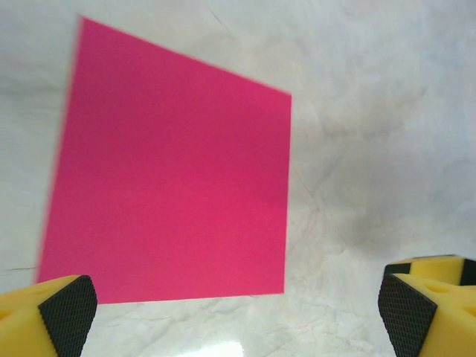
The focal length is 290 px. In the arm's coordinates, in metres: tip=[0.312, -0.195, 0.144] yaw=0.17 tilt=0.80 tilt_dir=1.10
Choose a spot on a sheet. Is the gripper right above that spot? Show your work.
Sheet: pixel (171, 171)
Where the gripper would land: (136, 256)
Error right in the image ~ 0.023 m
Error up in the image ~ 0.061 m
Image right, in the arm's axes = (cos(yaw), sin(yaw)) = (cos(0.17), sin(0.17)) = (0.986, 0.169)
Image up, in the arm's axes = (-sin(yaw), cos(yaw)) = (-0.169, 0.986)
Move = error right * image right + error up * image up = 0.023 * (0.986, 0.169) + 0.061 * (-0.169, 0.986) = (0.012, 0.064) m
Goal = tip + move = (0.312, -0.195) + (0.012, 0.064) = (0.324, -0.131) m
Length of the move = sqrt(0.012**2 + 0.064**2) = 0.065 m
Lined up (within 0.02 m)? 0.065 >= 0.02, so no
